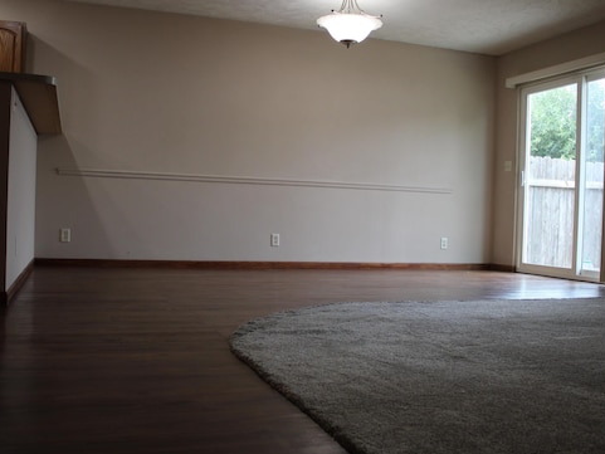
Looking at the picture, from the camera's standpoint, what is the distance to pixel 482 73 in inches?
270

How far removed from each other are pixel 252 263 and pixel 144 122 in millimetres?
1675

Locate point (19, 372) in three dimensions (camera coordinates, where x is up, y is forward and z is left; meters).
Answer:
(-0.41, 1.71, 0.79)

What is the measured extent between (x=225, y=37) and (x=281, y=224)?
1892 millimetres

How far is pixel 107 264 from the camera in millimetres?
5533

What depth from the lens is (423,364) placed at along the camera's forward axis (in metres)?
1.88

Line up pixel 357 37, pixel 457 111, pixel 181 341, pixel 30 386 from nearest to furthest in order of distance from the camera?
pixel 30 386 → pixel 181 341 → pixel 357 37 → pixel 457 111

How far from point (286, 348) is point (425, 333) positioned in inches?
25.1

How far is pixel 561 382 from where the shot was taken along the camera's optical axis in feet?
5.60

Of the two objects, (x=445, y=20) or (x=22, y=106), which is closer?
(x=22, y=106)

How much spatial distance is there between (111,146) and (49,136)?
53 cm

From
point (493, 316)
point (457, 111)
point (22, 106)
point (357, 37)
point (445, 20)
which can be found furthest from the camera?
point (457, 111)

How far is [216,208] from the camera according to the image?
231 inches

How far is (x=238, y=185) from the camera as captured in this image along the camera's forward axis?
234 inches

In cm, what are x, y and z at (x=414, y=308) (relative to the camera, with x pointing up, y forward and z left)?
(-41, 310, -57)

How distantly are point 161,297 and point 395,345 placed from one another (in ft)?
5.55

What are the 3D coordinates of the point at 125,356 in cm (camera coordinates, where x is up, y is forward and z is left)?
(-42, 195, 57)

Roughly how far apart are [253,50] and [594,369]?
15.8 feet

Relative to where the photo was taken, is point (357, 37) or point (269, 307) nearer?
point (269, 307)

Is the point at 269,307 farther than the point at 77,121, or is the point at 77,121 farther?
the point at 77,121

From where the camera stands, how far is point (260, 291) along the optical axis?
12.8 ft

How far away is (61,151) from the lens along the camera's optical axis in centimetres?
542

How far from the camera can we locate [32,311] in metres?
2.78
